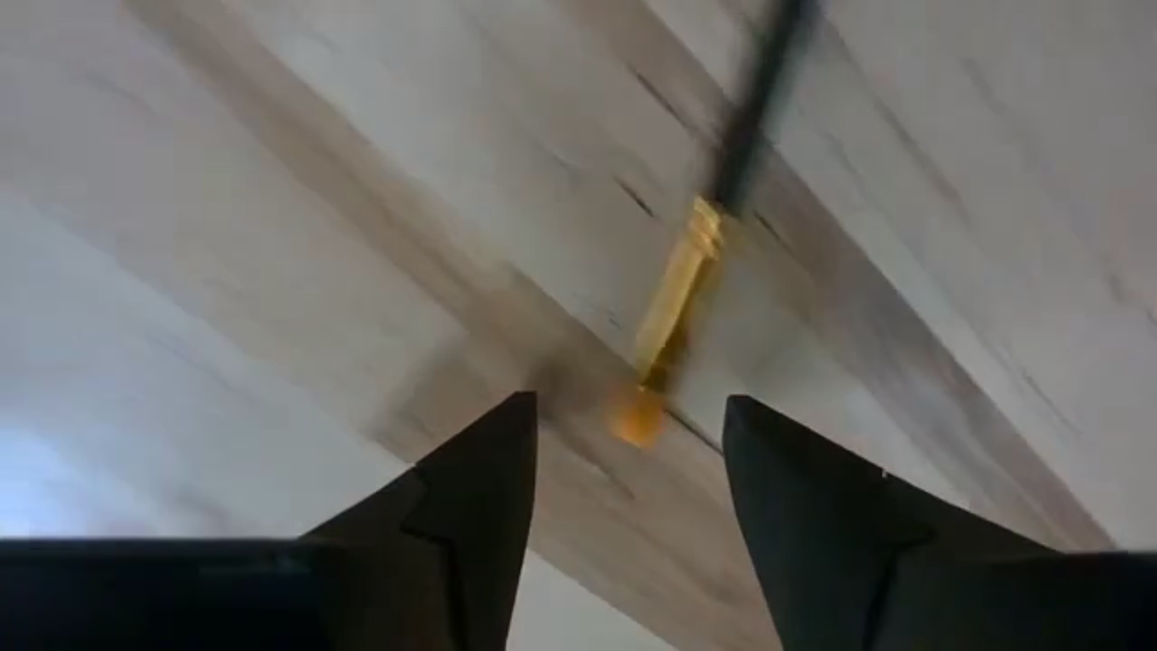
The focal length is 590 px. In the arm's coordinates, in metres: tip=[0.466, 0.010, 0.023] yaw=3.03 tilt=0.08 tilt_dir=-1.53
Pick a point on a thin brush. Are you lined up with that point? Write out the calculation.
Thin brush: at (678, 299)
Going straight down, the gripper lands at: (633, 415)
Offset right in the image ≈ 0.008 m
Offset up in the image ≈ 0.024 m
Image right, in the arm's axes = (cos(yaw), sin(yaw)) = (cos(3.03), sin(3.03)) = (-0.994, 0.111)
Image up, in the arm's axes = (-sin(yaw), cos(yaw)) = (-0.111, -0.994)
Move = offset right · image right + offset up · image up = 0.008 · (-0.994, 0.111) + 0.024 · (-0.111, -0.994) = (-0.011, -0.023) m
Goal = tip + move = (0.466, 0.010) + (-0.011, -0.023) = (0.455, -0.013) m
Distance to move = √((-0.011)² + (-0.023)²) = 0.025 m
Lined up (within 0.02 m)? 0.025 ≥ 0.02, so no
